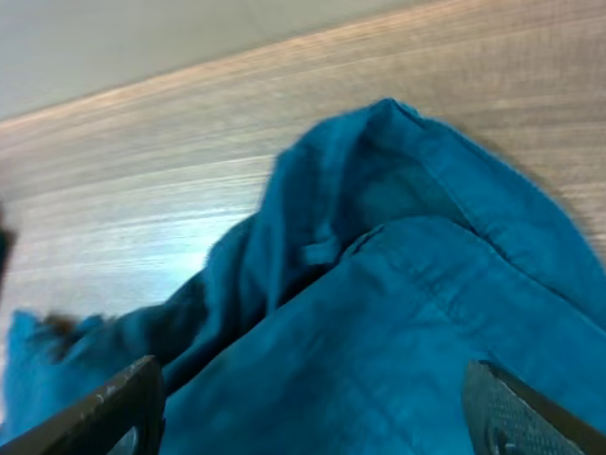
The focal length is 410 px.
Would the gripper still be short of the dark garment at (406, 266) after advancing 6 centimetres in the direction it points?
Yes.
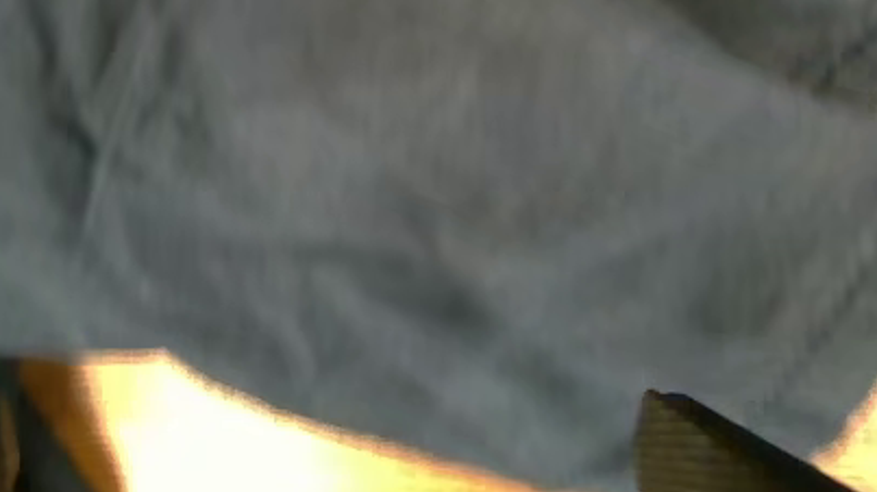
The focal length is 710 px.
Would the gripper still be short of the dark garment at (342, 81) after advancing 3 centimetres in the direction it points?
Yes.
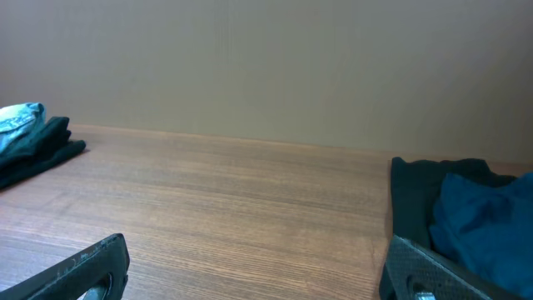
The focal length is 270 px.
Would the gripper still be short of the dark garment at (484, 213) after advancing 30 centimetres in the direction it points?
No.
